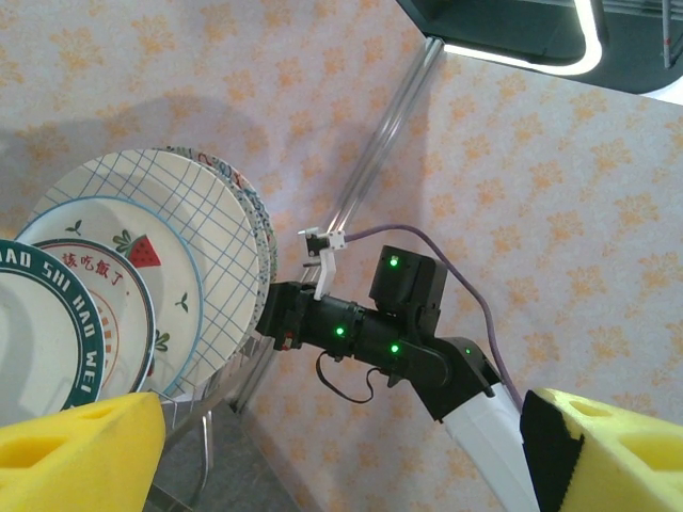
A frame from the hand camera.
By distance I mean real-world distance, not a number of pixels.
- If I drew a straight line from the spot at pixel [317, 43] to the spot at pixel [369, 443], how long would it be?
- 74.8 cm
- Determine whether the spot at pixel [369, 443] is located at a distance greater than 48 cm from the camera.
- yes
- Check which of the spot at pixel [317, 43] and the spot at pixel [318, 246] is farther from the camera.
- the spot at pixel [317, 43]
